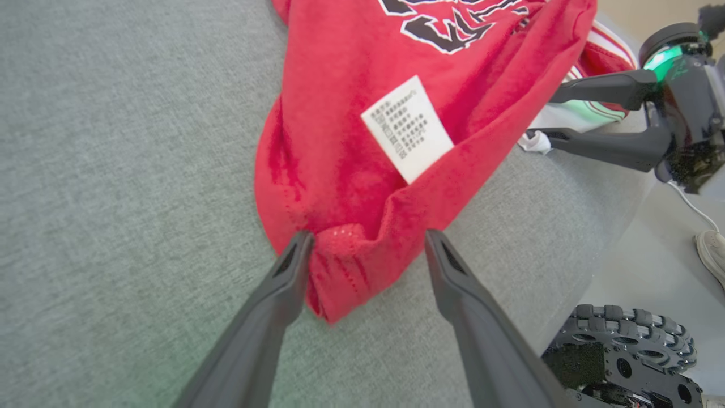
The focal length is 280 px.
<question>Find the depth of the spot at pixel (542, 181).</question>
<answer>7.0 in</answer>
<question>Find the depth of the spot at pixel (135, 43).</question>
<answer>5.1 in</answer>
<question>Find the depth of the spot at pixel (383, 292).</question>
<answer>4.5 in</answer>
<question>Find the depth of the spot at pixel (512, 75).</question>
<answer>5.8 in</answer>
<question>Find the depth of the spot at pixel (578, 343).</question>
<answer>14.4 in</answer>
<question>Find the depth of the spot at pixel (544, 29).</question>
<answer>5.7 in</answer>
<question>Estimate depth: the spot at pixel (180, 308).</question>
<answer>3.5 in</answer>
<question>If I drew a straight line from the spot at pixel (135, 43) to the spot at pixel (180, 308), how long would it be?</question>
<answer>5.3 in</answer>
